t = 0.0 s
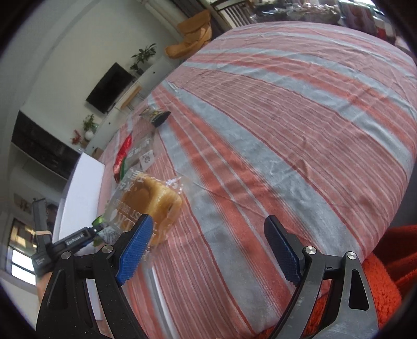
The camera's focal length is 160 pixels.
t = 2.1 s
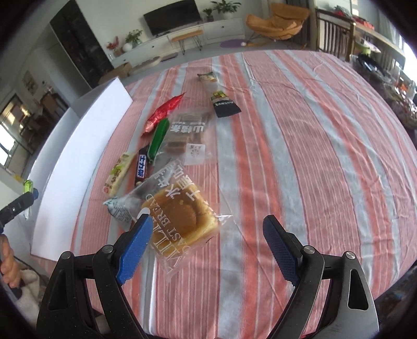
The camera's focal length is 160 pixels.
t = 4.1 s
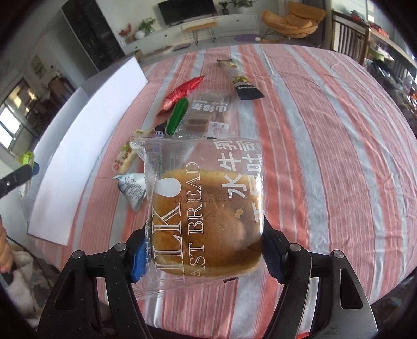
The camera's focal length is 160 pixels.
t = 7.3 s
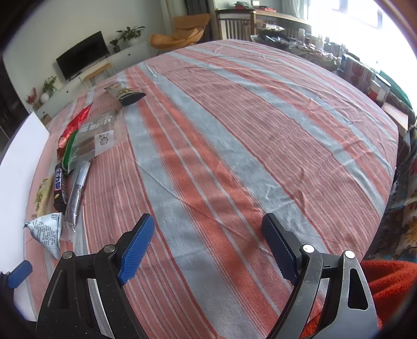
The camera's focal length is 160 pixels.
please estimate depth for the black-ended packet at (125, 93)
9.6 inches
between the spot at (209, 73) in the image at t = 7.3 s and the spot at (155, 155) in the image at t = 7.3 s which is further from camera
The spot at (209, 73) in the image at t = 7.3 s
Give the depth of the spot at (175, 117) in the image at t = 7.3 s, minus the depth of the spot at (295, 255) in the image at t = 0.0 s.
5.5 inches
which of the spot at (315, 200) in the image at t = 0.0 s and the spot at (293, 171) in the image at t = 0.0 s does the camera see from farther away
The spot at (293, 171) in the image at t = 0.0 s
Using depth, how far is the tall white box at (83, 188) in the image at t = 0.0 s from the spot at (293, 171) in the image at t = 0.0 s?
19.1 inches
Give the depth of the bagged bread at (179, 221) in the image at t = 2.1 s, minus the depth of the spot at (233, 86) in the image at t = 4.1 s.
-5.4 inches
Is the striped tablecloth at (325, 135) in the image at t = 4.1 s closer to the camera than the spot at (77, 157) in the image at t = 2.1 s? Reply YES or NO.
YES
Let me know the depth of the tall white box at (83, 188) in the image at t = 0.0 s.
14.0 inches
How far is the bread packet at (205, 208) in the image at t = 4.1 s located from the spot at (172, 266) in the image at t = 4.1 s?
1.5 inches
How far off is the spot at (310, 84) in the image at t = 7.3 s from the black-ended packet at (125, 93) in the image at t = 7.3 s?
14.0 inches
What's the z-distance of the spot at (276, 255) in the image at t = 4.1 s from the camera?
2.8 inches
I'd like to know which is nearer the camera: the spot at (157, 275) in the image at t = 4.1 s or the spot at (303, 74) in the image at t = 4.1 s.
The spot at (157, 275) in the image at t = 4.1 s
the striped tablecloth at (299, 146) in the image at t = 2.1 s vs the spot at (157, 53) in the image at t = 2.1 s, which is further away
The spot at (157, 53) in the image at t = 2.1 s
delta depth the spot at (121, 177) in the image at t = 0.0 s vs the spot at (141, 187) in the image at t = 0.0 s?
4.8 inches
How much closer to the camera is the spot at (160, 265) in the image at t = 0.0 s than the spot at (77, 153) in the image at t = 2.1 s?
3.9 inches
